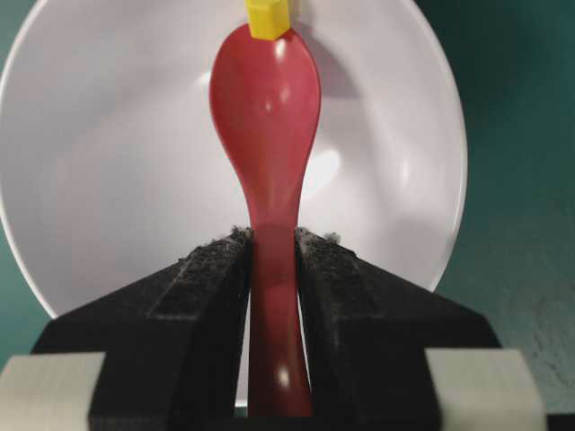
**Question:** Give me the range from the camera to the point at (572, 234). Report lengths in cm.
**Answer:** 22.4 cm.

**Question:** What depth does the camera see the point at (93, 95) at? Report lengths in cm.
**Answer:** 20.9 cm.

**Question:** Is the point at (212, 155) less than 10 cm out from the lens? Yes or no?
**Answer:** No.

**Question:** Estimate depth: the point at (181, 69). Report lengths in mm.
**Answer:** 221 mm.

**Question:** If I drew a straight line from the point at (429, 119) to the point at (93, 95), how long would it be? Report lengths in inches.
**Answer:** 4.6 in.

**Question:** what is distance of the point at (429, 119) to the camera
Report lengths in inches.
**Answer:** 7.3 in.

